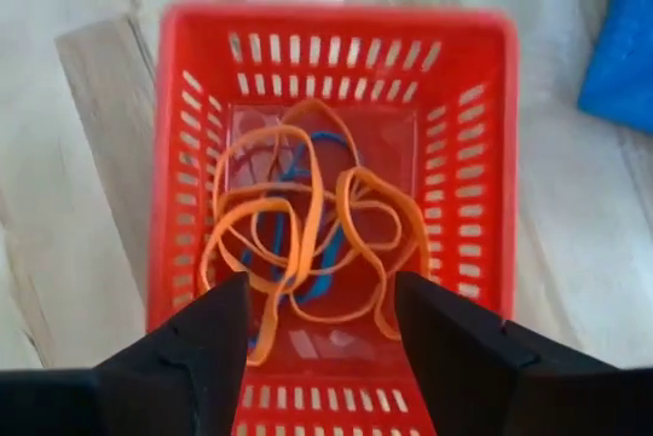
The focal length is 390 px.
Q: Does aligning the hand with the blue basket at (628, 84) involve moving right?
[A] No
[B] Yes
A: [B] Yes
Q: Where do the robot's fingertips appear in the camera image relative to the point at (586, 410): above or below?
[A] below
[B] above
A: [B] above
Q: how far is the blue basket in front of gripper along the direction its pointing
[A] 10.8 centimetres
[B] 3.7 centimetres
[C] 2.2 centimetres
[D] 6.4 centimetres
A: [D] 6.4 centimetres
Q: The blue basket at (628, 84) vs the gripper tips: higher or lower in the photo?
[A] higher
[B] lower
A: [A] higher
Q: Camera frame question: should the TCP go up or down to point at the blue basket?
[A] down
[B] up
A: [B] up
